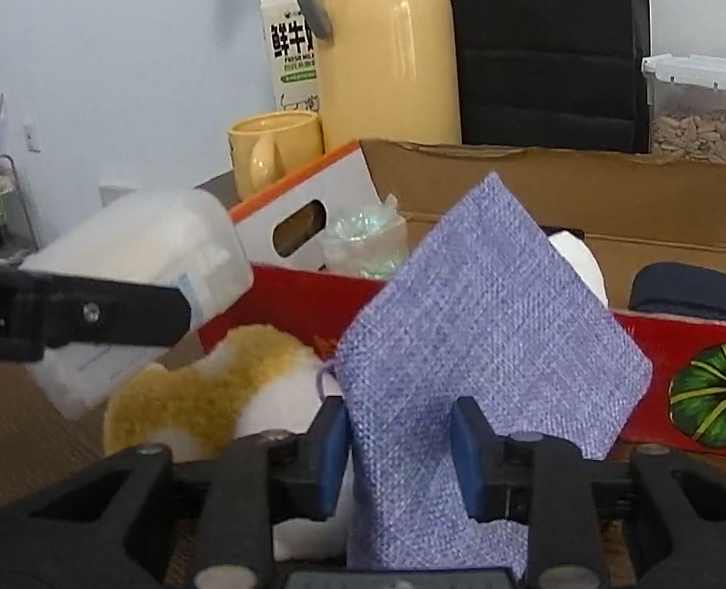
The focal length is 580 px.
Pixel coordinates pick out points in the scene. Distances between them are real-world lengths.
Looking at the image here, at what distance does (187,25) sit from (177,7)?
0.147 feet

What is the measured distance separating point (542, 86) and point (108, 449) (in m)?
0.52

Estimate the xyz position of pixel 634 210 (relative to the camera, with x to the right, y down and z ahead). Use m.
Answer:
(0.202, -0.062, 0.400)

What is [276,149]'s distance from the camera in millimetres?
526

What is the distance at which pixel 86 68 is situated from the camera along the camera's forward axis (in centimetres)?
118.7

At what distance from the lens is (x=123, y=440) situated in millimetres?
223

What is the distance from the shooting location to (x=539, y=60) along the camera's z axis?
539 millimetres

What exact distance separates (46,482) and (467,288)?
23.7 centimetres

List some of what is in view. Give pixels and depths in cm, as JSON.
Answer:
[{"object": "lilac fabric pouch", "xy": [478, 310], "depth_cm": 16.1}, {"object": "dark case", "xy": [687, 294], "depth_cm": 29.0}]

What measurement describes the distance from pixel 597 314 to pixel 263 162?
0.39 m

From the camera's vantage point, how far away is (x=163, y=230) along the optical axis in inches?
7.12

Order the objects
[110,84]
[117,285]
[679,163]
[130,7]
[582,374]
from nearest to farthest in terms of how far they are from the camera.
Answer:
1. [117,285]
2. [582,374]
3. [679,163]
4. [130,7]
5. [110,84]

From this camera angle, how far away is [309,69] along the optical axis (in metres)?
0.64

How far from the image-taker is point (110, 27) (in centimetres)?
107.8

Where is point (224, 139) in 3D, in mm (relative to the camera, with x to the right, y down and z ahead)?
(-255, -280, 1020)

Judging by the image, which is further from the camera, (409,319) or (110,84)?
(110,84)

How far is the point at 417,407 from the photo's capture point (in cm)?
14.3
